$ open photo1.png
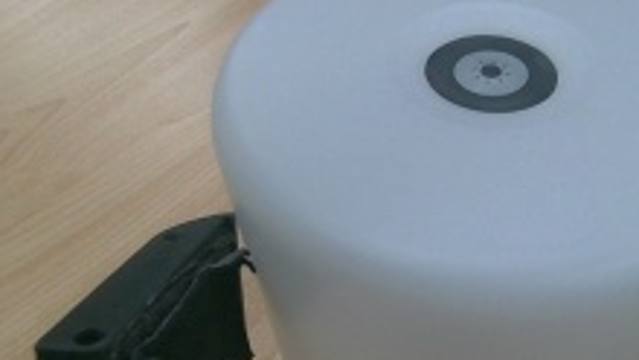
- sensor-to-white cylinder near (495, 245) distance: 0.062 meters
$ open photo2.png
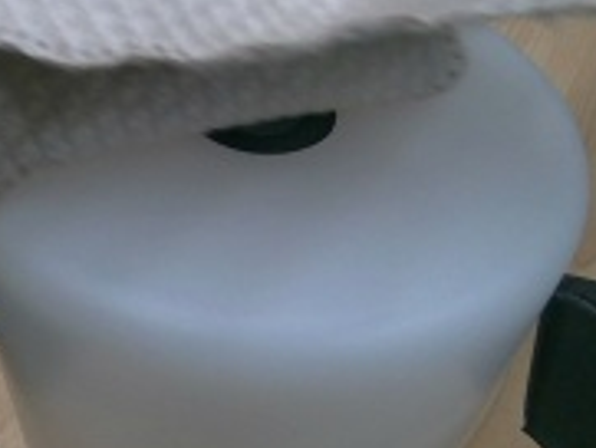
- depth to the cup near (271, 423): 0.069 meters
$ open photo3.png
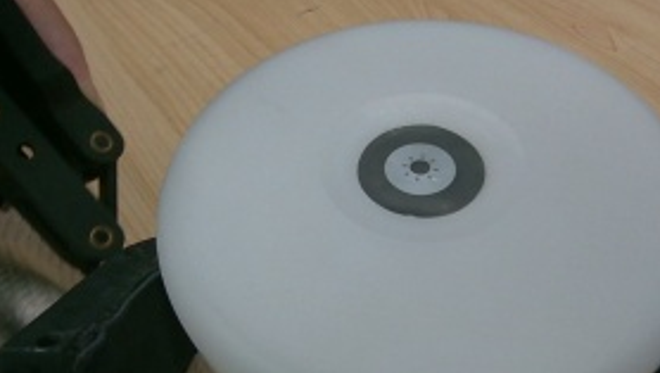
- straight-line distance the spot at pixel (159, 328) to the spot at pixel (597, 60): 0.281 meters
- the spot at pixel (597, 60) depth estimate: 0.279 meters
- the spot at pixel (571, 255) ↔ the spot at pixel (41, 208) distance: 0.103 meters
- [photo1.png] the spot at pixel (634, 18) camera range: 0.082 meters
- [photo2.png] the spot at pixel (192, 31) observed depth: 0.060 meters
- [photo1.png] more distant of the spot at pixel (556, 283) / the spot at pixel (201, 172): the spot at pixel (201, 172)
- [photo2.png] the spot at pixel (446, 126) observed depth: 0.082 meters
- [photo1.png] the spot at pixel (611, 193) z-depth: 0.064 meters
